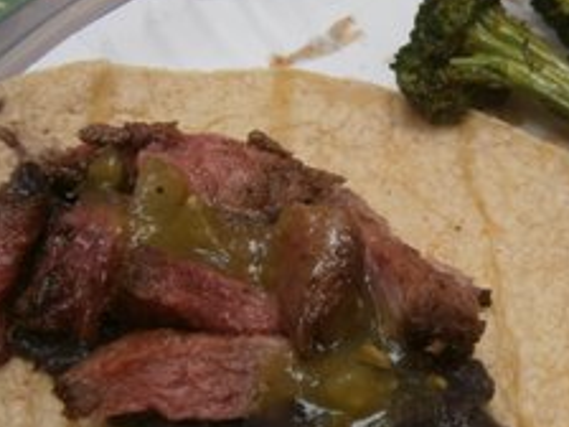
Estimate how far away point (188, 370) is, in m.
0.123
